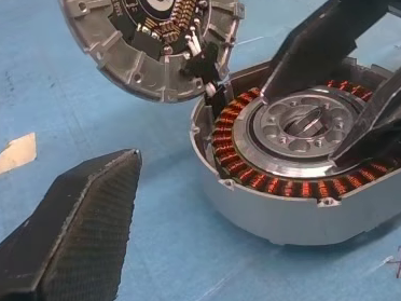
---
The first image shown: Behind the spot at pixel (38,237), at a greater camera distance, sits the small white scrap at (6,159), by 17 centimeters.
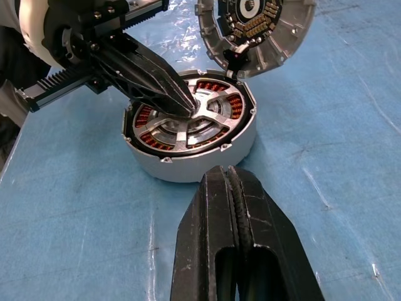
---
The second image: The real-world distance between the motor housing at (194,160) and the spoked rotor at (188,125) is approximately 3 centimeters.
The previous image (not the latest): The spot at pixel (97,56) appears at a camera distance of 14 centimeters.
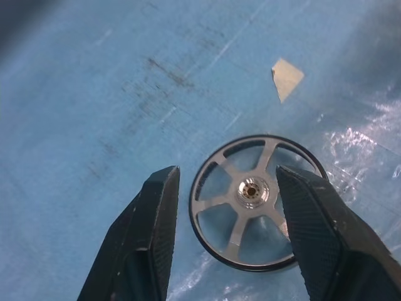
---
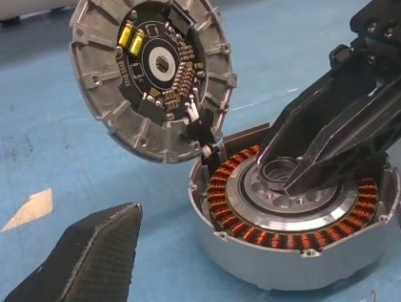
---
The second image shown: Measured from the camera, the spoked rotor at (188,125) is 16 centimeters away.
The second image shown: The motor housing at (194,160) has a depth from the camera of 14 centimeters.
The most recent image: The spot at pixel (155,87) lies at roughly 16 centimeters from the camera.
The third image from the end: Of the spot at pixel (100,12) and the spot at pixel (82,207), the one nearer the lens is the spot at pixel (100,12).
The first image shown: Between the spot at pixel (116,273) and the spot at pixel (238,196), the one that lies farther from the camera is the spot at pixel (238,196).
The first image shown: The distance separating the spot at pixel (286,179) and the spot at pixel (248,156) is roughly 2 centimeters.
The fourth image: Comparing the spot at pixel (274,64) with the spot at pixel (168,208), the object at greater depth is the spot at pixel (274,64).
